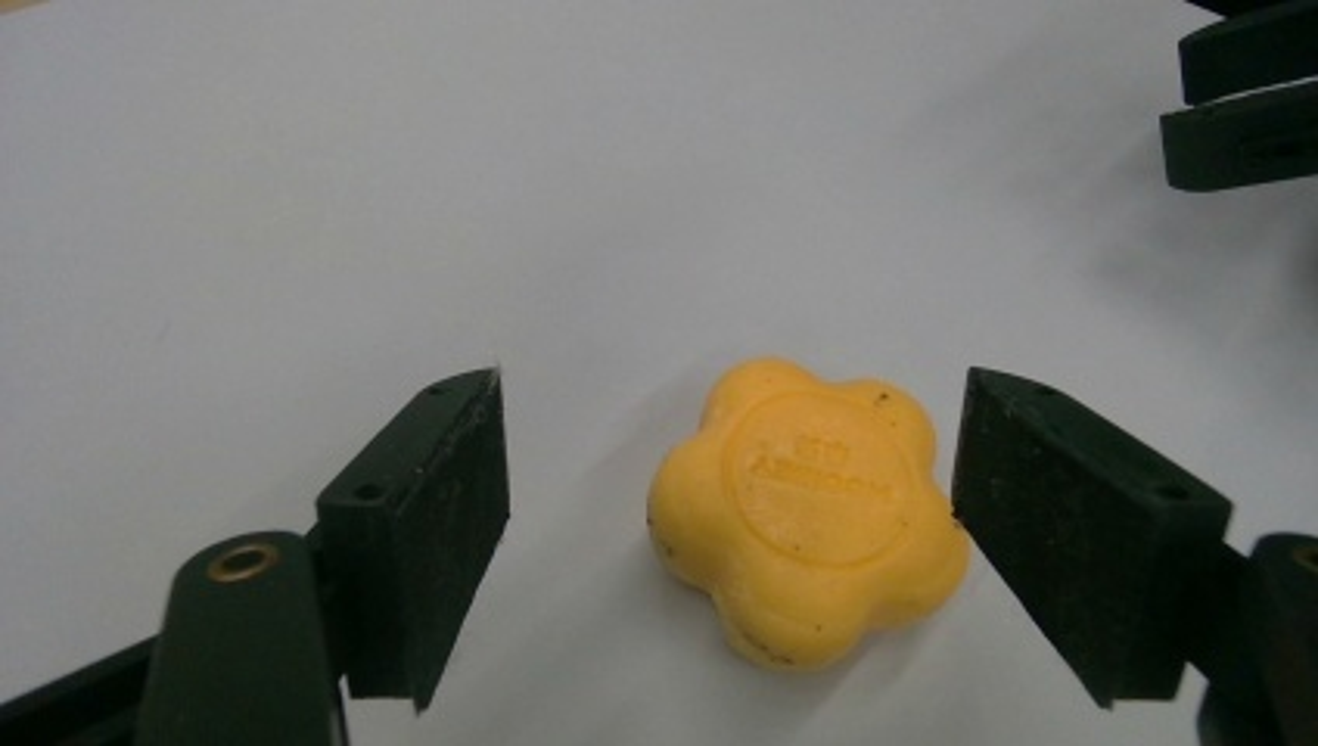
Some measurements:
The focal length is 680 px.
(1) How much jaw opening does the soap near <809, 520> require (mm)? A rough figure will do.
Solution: Side to side, the width of the soap near <809, 520> is about 62 mm.
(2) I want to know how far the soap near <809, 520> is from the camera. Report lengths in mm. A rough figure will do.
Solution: Along the camera's viewing axis, the soap near <809, 520> is 128 mm out.
